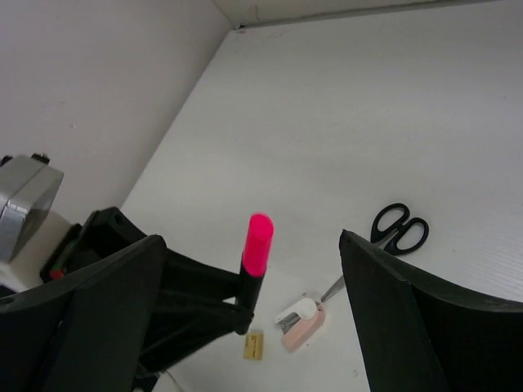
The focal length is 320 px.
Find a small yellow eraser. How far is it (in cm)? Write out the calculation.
Pixel: (253, 351)
Endpoints: (252, 359), (254, 333)
Apparent size = √((254 - 252)² + (359 - 333)²) = 26 px
True size ≈ 3.2 cm
Distance = focal length × true size / apparent size = 320 × 3.2 / 26 = 39.4 cm
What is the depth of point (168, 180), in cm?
70.4
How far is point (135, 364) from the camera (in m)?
0.115
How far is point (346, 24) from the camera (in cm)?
60.2
